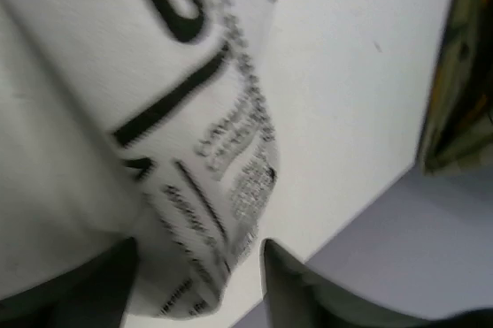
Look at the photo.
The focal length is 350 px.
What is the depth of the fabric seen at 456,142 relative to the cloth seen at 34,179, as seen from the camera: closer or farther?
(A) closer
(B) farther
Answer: B
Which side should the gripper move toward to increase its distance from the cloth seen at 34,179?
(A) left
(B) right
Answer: B
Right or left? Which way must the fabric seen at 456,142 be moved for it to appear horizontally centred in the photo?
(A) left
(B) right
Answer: A
